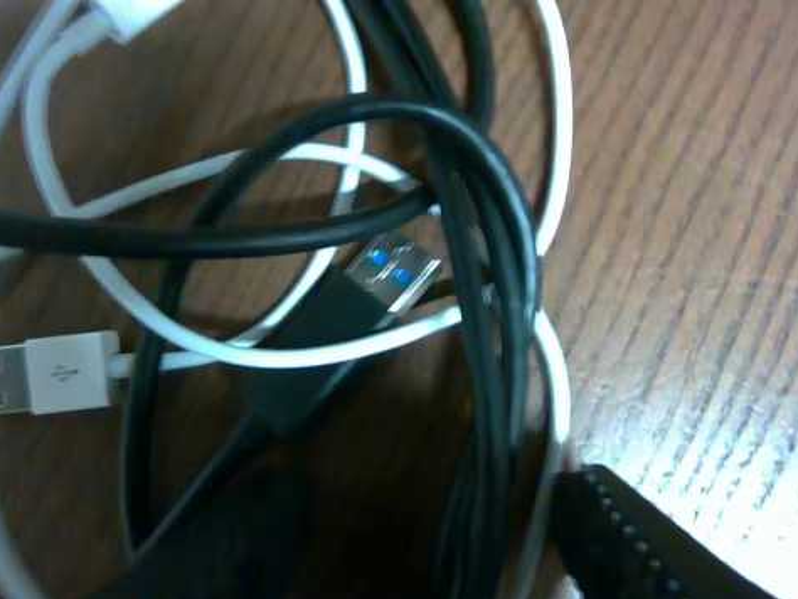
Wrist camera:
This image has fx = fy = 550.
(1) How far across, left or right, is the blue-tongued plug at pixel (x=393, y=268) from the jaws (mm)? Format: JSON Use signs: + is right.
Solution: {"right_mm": -6}
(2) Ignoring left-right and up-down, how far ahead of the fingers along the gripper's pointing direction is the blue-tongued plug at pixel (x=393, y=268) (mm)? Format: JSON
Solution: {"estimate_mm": 21}
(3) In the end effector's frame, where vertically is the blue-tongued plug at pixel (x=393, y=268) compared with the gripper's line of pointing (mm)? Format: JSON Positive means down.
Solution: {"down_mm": -34}
